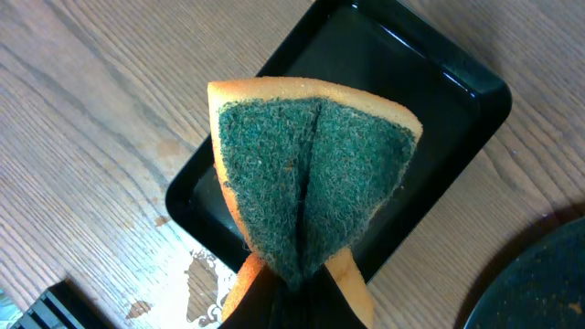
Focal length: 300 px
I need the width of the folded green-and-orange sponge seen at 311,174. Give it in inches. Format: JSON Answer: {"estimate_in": 1.9}
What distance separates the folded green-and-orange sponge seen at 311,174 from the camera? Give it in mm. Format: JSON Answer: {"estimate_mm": 75}
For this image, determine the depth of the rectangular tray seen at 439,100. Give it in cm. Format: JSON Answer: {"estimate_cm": 28.1}
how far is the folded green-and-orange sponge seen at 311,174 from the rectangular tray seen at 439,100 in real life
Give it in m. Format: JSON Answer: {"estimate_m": 0.254}
